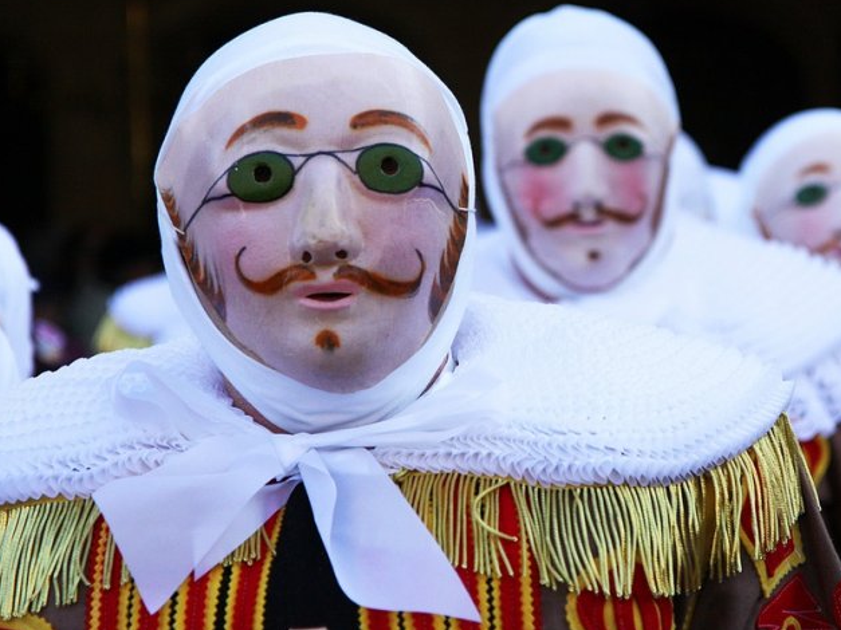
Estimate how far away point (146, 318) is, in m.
5.180
